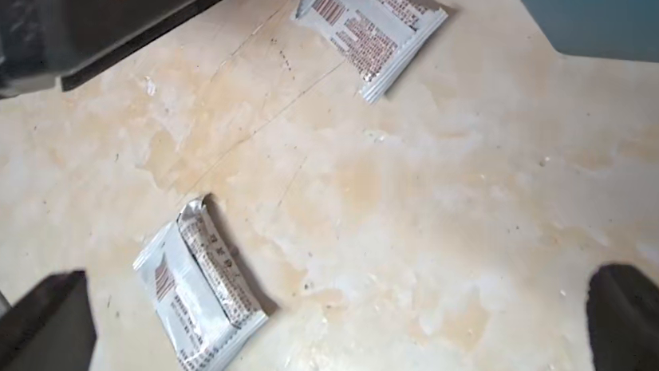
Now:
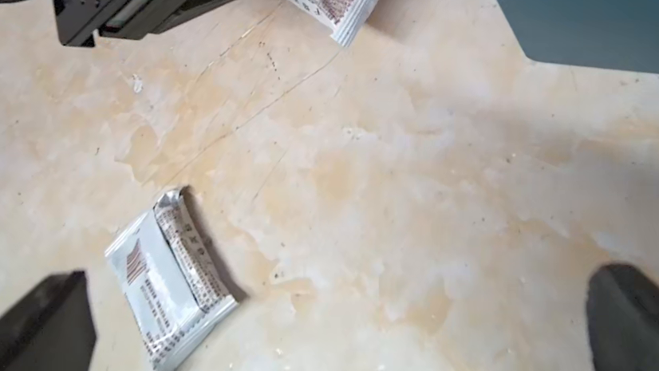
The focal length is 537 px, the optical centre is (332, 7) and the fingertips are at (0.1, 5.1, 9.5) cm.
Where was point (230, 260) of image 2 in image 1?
[258, 270]
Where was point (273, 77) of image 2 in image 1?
[288, 77]
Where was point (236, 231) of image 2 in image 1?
[261, 241]
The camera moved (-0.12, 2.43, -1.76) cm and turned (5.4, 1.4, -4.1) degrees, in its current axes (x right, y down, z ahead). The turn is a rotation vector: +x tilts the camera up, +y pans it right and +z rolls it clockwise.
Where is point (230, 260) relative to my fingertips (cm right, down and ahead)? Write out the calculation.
In image 1: (258, 270)
Lens distortion: small
Corrected for the turn = (258, 270) rotated by (-5.4, -1.4, 4.1) degrees = (219, 330)
Shift in y = 330 - 260 = 70 px
Pixels from centre = 330 - 7 = 323 px
Depth = (focal length * move down - pixels from centre * move ahead) / shift = (537 * 2.43 - 323 * (-1.76)) / 70 = (1304.91 - (-568.48)) / 70 = 1873.39 / 70 = 26.8 cm
Right of the camera: about -5.1 cm
Down from the camera: about 11.8 cm
Offset = (right, down, depth) - fingertips = (-5.1, 11.8, 26.8) - (0.1, 5.1, 9.5) = (-5.2, 6.7, 17.3) cm
Between the fingers? no
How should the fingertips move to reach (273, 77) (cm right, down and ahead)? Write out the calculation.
In image 1: (288, 77)
Lens distortion: small
Corrected for the turn = (288, 77) rotated by (-5.4, -1.4, 4.1) degrees = (267, 126)
Shift in y = 126 - 77 = 49 px
Pixels from centre = 126 - 7 = 119 px
Depth = (focal length * move down - pixels from centre * move ahead) / shift = (537 * 2.43 - 119 * (-1.76)) / 49 = (1304.91 - (-209.44)) / 49 = 1514.35 / 49 = 30.9 cm
Right of the camera: about -3.4 cm
Down from the camera: about 3.8 cm
Offset = (right, down, depth) - fingertips = (-3.4, 3.8, 30.9) - (0.1, 5.1, 9.5) = (-3.5, -1.3, 21.4) cm
Between the fingers? no
